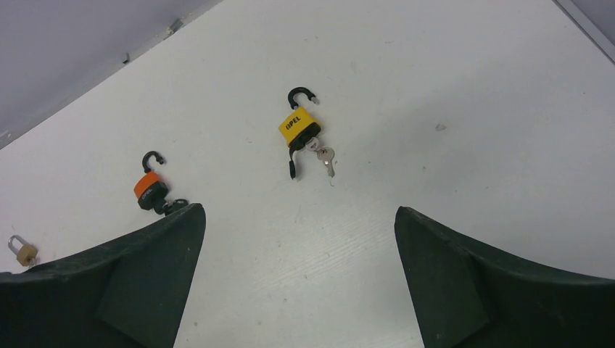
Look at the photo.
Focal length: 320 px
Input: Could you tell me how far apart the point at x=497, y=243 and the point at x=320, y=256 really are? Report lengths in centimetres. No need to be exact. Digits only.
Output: 19
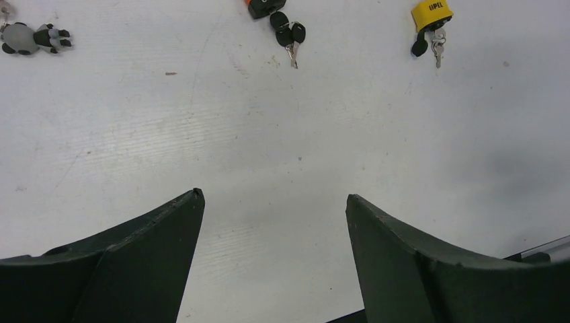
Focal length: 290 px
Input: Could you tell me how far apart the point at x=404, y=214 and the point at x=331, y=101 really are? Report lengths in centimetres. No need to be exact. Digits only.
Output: 20
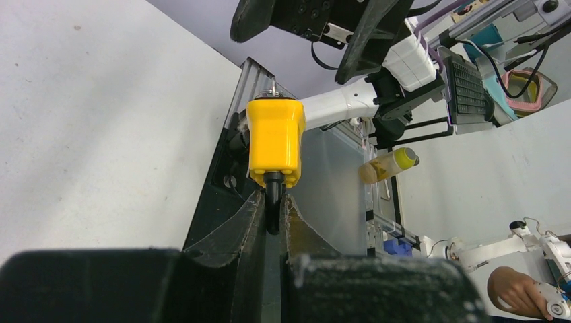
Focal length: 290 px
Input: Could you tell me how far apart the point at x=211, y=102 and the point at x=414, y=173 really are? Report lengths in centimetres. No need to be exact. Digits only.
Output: 240
